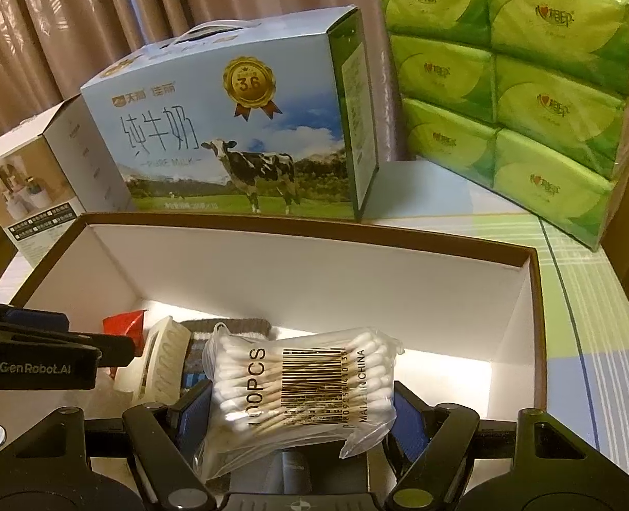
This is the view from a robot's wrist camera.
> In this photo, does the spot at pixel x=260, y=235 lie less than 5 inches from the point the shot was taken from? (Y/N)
N
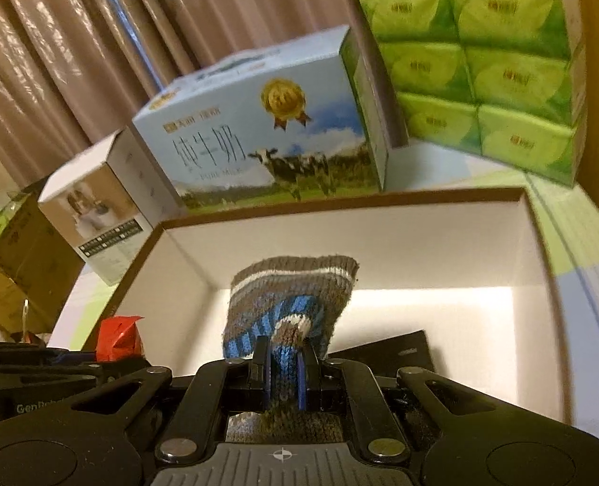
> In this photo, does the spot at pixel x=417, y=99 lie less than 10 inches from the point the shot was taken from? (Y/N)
N
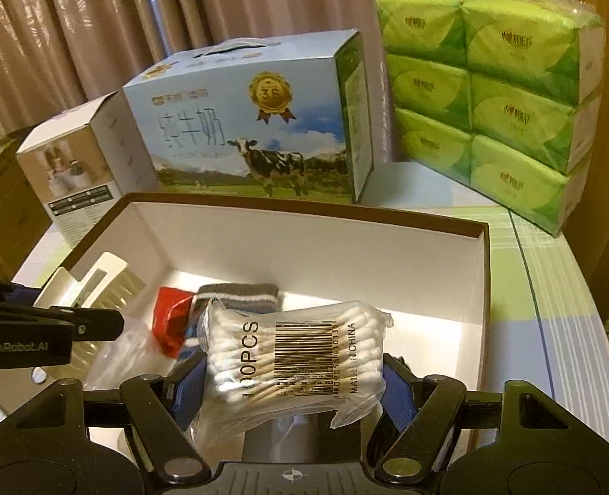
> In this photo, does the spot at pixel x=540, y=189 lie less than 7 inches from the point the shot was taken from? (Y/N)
N
